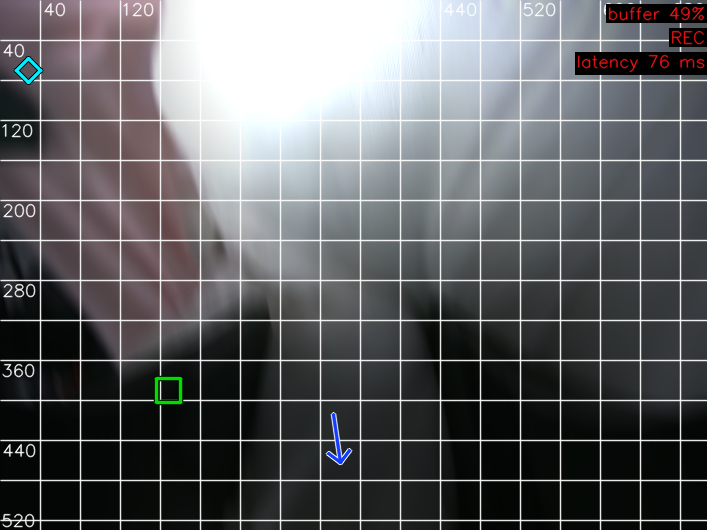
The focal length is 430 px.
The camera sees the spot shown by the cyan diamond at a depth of 111 mm.
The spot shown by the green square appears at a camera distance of 78 mm.
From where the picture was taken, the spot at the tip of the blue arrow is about 126 mm away.
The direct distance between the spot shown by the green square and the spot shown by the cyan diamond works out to 95 mm.
